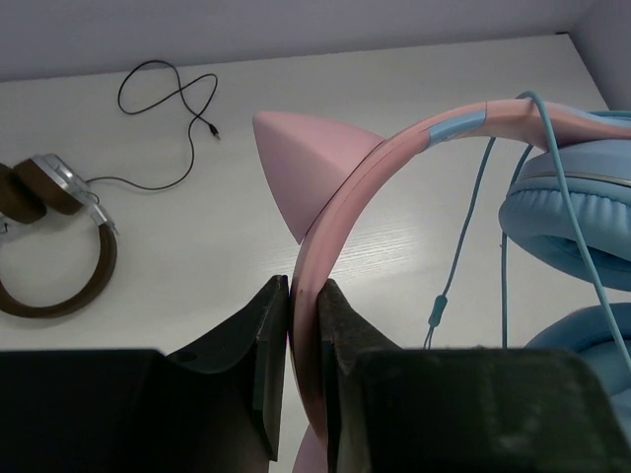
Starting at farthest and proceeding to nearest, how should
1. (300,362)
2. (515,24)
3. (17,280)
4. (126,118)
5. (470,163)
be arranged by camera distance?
(515,24) → (470,163) → (126,118) → (17,280) → (300,362)

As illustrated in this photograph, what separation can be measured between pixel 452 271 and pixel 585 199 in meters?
0.424

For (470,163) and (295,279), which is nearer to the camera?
(295,279)

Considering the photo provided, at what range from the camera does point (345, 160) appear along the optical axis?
134 mm

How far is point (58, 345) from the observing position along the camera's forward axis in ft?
1.454

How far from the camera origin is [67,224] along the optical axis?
0.487m

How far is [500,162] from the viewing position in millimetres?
628

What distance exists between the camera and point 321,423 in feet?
0.410

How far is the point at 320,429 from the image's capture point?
0.412 ft

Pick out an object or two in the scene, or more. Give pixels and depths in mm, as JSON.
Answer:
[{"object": "pink cat ear", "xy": [301, 163], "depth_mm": 139}, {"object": "headband", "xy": [394, 163], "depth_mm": 133}, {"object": "looped black lead", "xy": [168, 89], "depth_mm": 577}, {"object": "ear cups", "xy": [562, 212], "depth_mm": 139}]

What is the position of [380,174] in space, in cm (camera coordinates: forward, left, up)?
(13.2, -2.1, 2.3)

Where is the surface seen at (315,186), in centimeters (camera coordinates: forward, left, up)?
(13.5, 0.1, 1.9)

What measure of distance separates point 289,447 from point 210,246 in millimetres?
266

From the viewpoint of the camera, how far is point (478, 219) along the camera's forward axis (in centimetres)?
58.7

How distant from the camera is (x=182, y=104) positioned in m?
0.572

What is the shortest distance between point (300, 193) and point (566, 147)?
10.2 cm

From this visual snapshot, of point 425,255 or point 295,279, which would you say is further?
point 425,255

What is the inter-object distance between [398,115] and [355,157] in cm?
53.7
